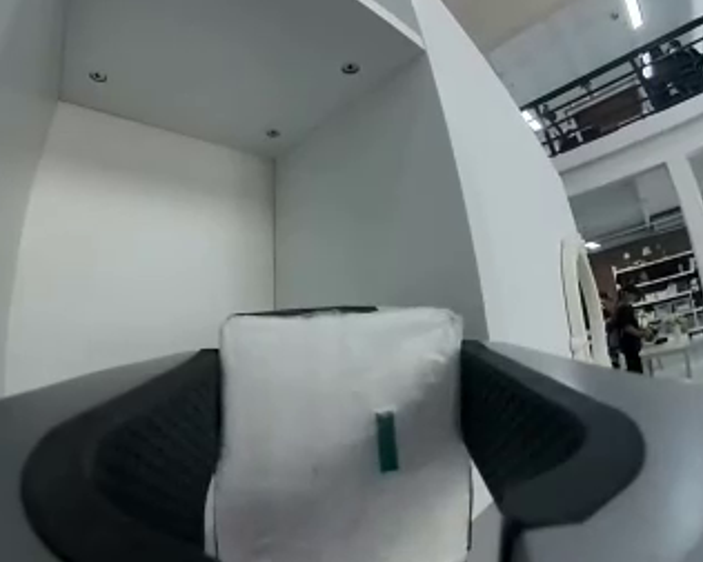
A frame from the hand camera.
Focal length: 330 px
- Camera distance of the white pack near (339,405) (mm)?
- 86mm.
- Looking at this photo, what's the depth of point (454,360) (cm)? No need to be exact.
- 9cm.
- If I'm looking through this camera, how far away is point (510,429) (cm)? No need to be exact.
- 7cm.
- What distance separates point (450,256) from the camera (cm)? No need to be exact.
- 21cm.
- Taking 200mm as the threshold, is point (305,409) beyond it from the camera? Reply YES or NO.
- NO.
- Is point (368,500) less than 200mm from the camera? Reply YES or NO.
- YES.
